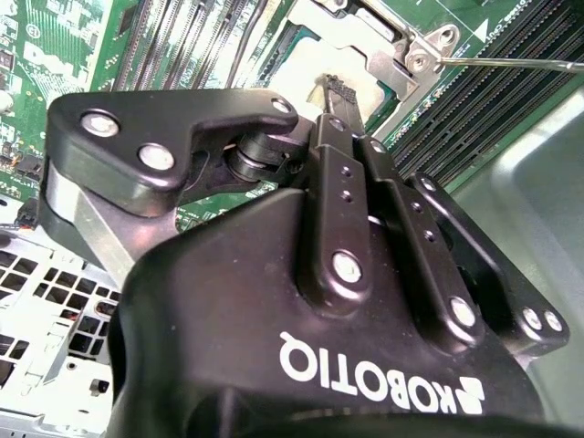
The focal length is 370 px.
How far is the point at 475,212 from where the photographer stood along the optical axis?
0.580 ft

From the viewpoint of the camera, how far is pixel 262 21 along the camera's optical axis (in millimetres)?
136

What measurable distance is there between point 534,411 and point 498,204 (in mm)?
122

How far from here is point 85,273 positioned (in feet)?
0.85

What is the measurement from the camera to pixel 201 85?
15.2 cm

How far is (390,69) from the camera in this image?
0.468 feet

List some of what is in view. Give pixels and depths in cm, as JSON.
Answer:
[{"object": "silvery cpu", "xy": [297, 82], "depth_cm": 14.6}, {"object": "cpu cover", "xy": [383, 46], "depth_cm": 13.8}]

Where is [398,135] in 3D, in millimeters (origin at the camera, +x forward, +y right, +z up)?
(168, 49, 38)

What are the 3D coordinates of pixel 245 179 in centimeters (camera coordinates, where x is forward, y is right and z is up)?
(10.7, -1.3, 1.1)

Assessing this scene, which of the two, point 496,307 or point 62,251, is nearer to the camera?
point 496,307

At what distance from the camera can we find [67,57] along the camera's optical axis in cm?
14.8

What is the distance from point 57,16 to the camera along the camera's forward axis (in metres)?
0.14

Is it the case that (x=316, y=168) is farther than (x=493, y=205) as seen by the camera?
No

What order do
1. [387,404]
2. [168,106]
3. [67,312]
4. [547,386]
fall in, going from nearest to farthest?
[387,404], [168,106], [547,386], [67,312]

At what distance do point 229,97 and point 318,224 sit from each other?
4.9 cm

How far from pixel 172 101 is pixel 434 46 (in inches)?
4.25

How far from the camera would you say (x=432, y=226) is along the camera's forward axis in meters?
0.09

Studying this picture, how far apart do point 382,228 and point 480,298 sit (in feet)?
0.10
